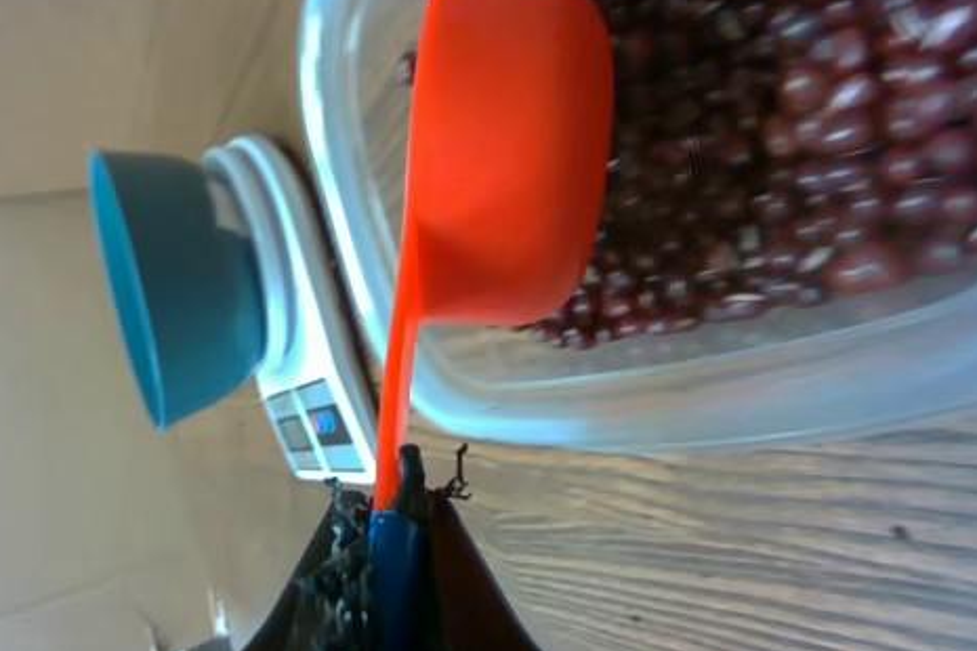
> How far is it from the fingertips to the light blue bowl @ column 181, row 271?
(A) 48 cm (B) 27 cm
(B)
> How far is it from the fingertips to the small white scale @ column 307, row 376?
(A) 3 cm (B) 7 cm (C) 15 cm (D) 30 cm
(D)
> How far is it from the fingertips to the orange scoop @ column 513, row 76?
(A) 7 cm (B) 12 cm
(A)
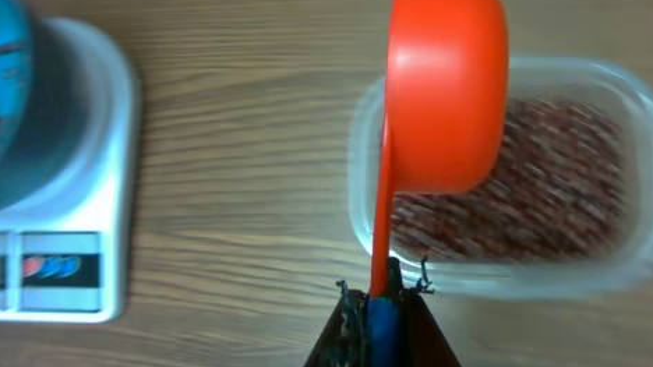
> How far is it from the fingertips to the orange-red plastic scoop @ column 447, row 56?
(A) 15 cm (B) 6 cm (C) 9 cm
(B)
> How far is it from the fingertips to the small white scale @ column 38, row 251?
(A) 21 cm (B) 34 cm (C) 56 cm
(B)
